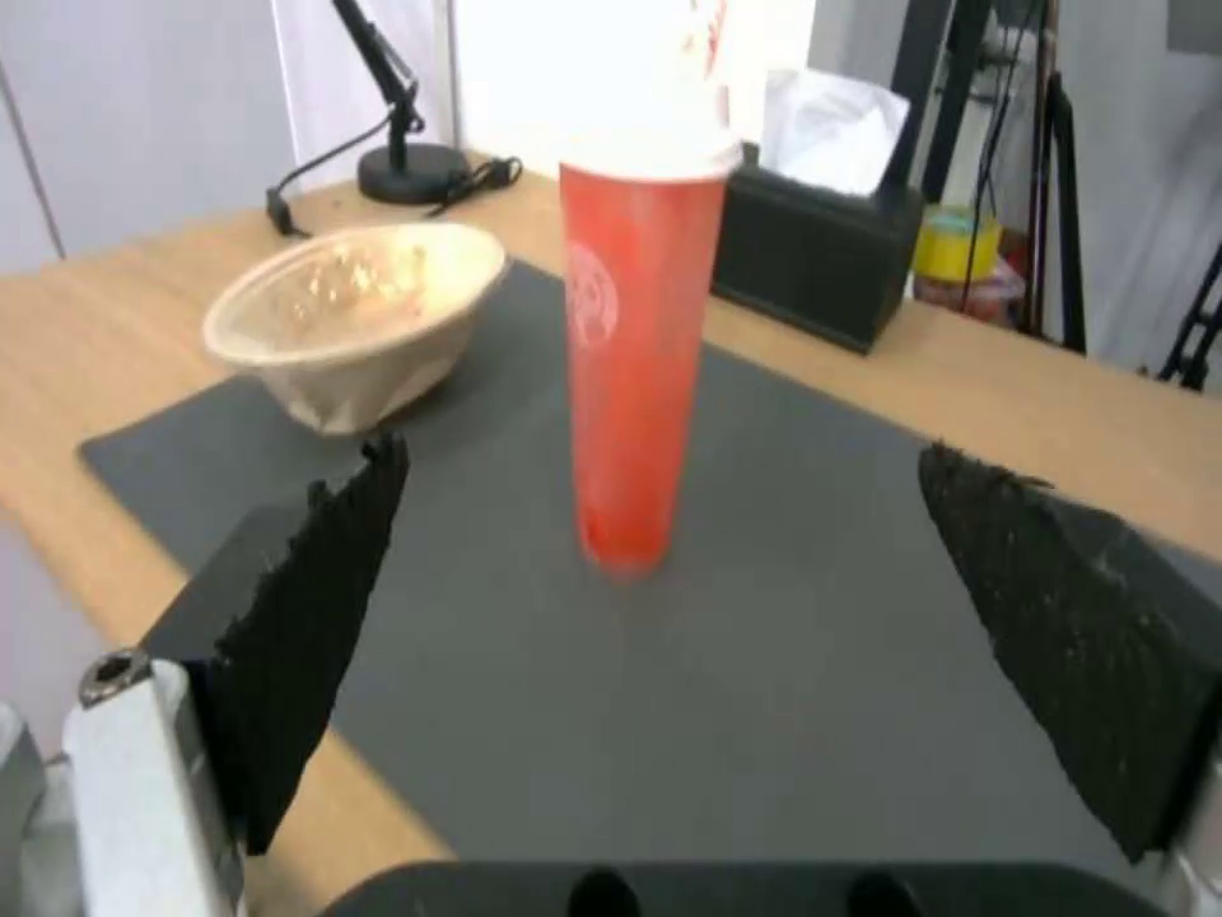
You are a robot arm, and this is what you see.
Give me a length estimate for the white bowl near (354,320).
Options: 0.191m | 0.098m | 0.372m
0.191m
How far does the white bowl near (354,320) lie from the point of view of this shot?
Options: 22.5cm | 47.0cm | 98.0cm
47.0cm
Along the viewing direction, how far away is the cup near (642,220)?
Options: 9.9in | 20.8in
9.9in
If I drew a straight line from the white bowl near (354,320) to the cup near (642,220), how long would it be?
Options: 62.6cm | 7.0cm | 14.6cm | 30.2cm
30.2cm
